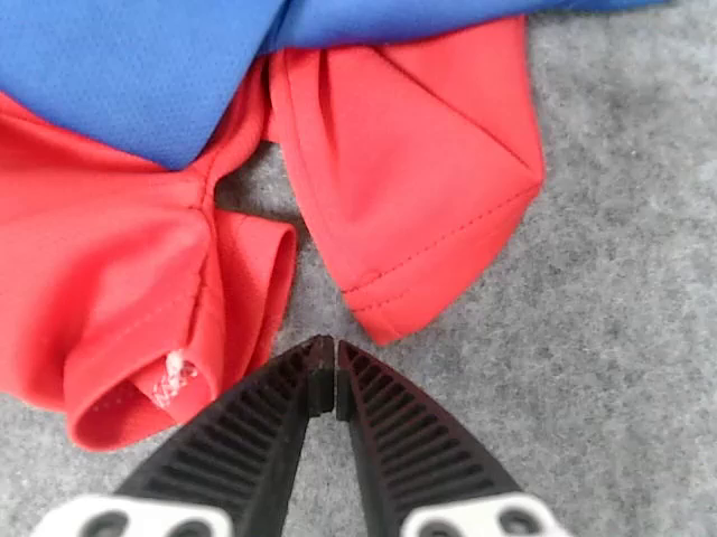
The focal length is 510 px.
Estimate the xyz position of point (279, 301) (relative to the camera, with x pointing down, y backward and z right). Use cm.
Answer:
(1.1, -14.2, -2.1)

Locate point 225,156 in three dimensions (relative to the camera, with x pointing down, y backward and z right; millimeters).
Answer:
(-30, -141, -35)

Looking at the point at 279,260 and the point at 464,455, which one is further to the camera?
the point at 279,260

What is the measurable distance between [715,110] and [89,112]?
18.9 centimetres

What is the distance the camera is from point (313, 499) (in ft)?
0.454

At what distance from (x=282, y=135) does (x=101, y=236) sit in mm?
54

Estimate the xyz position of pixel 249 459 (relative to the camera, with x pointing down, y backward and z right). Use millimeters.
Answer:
(32, -84, -17)

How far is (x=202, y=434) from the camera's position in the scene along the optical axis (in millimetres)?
87

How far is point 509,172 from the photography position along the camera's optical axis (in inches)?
5.40

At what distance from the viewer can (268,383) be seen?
0.107m

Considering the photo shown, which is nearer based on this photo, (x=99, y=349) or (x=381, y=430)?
(x=381, y=430)

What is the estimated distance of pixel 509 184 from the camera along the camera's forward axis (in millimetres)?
137

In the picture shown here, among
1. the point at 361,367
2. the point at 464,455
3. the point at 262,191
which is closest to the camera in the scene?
the point at 464,455

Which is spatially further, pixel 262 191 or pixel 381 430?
pixel 262 191

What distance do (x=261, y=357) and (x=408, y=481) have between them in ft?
0.228

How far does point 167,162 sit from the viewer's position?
138 mm

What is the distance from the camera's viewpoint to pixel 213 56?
125 mm

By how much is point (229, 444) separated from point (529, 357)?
107mm

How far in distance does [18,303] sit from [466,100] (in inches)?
4.99

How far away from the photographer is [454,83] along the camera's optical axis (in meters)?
0.144

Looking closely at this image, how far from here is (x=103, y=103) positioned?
0.417 feet

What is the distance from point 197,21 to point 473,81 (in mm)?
74

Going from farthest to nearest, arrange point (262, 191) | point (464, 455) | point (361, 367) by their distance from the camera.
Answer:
point (262, 191) → point (361, 367) → point (464, 455)
